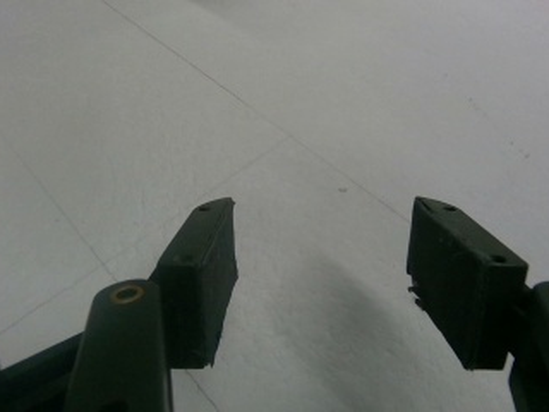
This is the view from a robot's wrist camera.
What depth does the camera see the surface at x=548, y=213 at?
Around 0.148 m
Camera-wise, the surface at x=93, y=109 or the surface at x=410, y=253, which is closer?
The surface at x=410, y=253
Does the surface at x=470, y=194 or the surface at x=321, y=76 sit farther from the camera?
The surface at x=321, y=76
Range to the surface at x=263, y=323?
Around 0.120 m
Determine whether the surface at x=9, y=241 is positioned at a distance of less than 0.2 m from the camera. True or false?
True
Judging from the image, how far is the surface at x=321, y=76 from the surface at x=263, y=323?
Around 0.133 m
